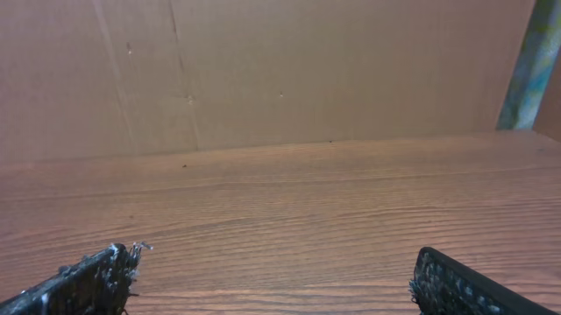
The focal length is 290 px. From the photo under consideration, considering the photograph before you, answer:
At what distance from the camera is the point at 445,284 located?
78mm

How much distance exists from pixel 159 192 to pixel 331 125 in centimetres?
37.3

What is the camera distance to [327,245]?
13.79 inches

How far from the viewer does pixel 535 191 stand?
42.0 centimetres

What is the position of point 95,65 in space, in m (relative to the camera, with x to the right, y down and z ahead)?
(-0.367, -0.184, 0.569)

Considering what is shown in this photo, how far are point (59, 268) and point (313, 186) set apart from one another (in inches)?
14.27

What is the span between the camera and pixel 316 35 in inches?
21.57

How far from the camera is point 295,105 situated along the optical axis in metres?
0.607

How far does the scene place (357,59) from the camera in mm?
567

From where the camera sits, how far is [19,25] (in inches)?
21.15

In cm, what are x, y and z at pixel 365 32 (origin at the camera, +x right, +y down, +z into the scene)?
(16.9, -23.8, 54.6)

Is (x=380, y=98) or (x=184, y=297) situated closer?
(x=184, y=297)

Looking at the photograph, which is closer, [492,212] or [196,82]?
[492,212]

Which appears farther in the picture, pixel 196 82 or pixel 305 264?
pixel 196 82

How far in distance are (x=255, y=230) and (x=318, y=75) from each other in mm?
348

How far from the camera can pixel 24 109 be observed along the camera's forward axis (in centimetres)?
60.6

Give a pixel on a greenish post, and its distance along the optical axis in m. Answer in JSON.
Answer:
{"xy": [530, 61], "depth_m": 0.569}

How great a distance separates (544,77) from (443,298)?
2.424 feet
